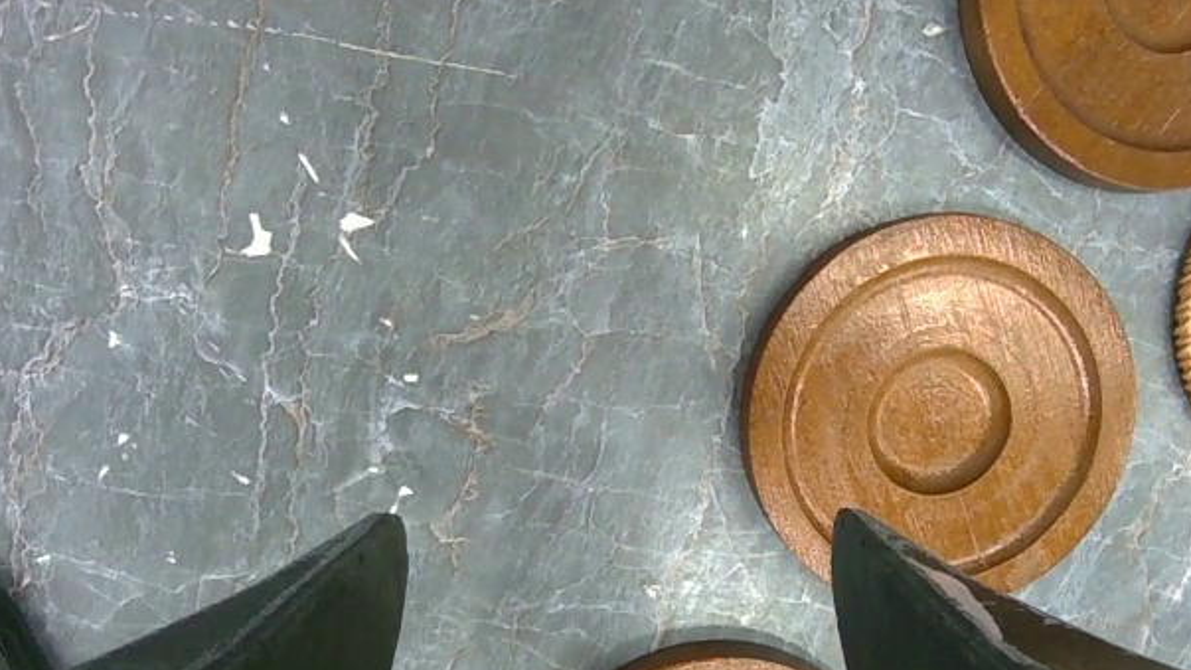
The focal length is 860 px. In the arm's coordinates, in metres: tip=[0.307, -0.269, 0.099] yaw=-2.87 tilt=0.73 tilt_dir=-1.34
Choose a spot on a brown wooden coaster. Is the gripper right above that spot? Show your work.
Brown wooden coaster: pixel (1162, 58)
Spot straight below the gripper: (603, 445)
Error right in the picture ≈ 0.146 m
Error up in the picture ≈ 0.102 m
Picture right, in the arm's axes = (cos(yaw), sin(yaw)) = (cos(-2.87), sin(-2.87)) = (-0.963, -0.268)
Picture up, in the arm's axes = (-sin(yaw), cos(yaw)) = (0.268, -0.963)
Move = error right × picture right + error up × picture up = 0.146 × (-0.963, -0.268) + 0.102 × (0.268, -0.963) = (-0.113, -0.137) m
Goal = tip + move = (0.307, -0.269) + (-0.113, -0.137) = (0.194, -0.406) m
Length of the move = √((-0.113)² + (-0.137)²) = 0.178 m
Lined up (within 0.02 m)? 0.178 ≥ 0.02, so no
